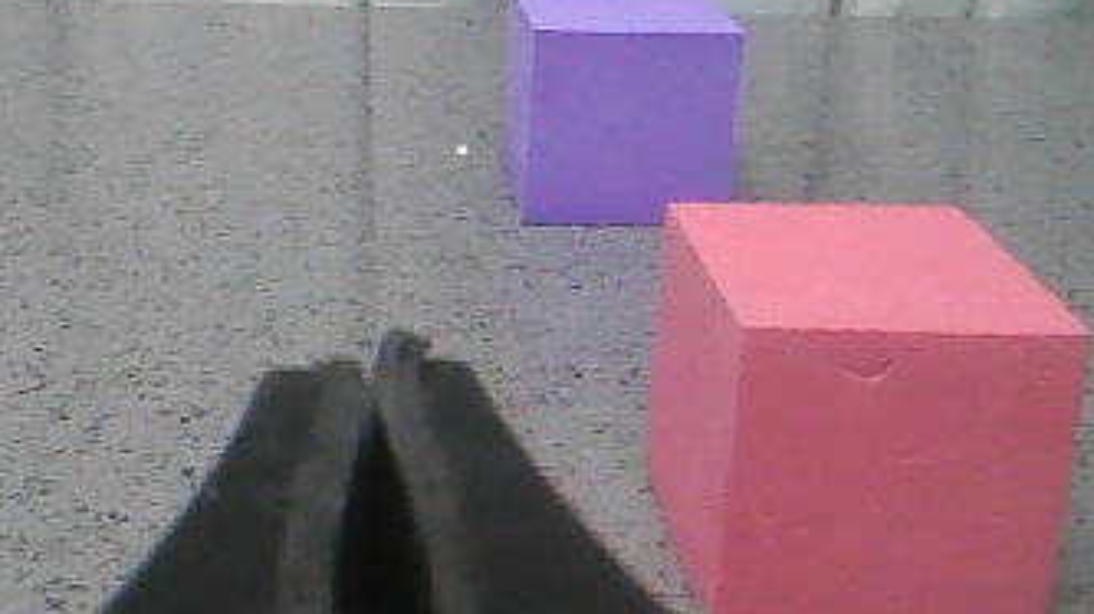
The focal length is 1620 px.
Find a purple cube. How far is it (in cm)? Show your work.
Position in the image: (619, 70)
Edge pixels: (507, 103), (737, 103)
Apparent span = 737 - 507 = 230 px
Actual span: about 6.6 cm
Distance from the camera = focal length * actual span / apparent span = 1620 * 6.6 / 230 = 46.5 cm
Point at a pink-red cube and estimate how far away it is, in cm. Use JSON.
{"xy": [868, 375], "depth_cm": 27.4}
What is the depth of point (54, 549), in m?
0.309
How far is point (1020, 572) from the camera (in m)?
0.286
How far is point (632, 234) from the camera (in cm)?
47.3
